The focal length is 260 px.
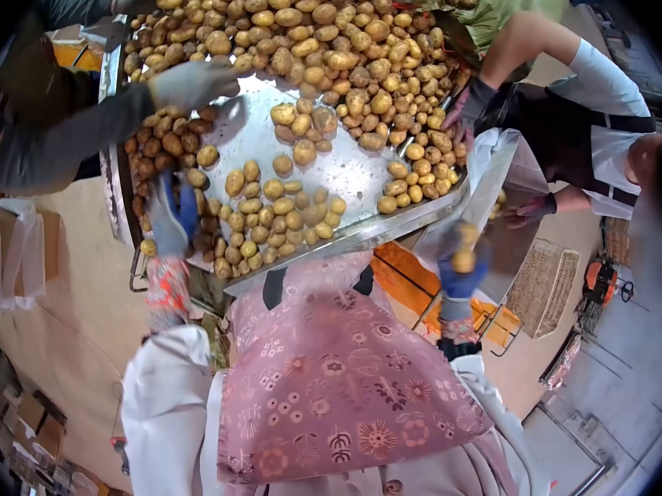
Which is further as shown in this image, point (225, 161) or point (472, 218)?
point (472, 218)

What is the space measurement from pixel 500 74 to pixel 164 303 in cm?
73.3

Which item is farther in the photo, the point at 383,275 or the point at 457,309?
the point at 383,275

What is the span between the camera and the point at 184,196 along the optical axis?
36.7cm

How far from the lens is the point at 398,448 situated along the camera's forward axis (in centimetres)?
13.6

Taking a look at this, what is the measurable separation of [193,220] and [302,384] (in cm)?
32.9

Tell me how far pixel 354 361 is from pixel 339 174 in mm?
424

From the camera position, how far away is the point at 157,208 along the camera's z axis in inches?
13.58

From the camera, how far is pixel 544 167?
1.687ft

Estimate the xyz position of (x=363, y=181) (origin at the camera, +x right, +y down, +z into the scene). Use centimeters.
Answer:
(7.3, -15.2, 56.1)

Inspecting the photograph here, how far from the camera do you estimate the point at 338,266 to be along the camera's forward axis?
46.3 centimetres

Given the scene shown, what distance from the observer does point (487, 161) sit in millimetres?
533

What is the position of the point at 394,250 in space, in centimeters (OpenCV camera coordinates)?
(35.4, 1.4, 139.9)

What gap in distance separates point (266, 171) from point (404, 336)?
0.418m

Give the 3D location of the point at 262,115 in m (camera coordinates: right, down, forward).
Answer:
(-0.138, -0.273, 0.457)

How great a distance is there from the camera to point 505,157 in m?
0.502

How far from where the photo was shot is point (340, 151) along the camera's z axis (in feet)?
1.716

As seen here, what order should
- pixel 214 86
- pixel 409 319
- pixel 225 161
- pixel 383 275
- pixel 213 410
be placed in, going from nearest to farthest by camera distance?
pixel 213 410
pixel 214 86
pixel 225 161
pixel 409 319
pixel 383 275

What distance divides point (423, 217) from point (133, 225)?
65.0 cm

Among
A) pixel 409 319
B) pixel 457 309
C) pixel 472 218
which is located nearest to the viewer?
pixel 457 309

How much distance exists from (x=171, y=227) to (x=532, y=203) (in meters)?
0.893

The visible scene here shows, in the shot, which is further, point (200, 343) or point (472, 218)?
point (472, 218)

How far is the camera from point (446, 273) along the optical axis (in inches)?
16.81
